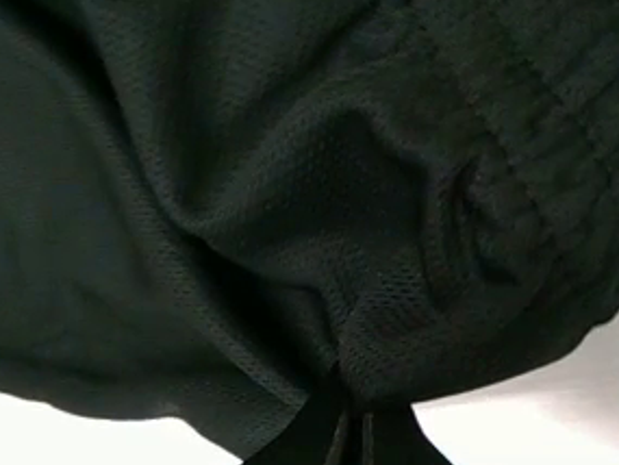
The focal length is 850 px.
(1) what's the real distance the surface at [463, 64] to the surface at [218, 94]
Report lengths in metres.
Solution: About 0.048 metres.
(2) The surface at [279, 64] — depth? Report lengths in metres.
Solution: About 0.160 metres.
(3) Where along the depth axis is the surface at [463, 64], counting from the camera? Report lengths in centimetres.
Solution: About 14.7 centimetres.
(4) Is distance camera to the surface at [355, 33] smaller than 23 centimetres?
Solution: Yep.
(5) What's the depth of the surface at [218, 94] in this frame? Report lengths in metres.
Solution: About 0.168 metres.
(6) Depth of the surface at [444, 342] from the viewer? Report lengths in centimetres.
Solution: About 14.8 centimetres.
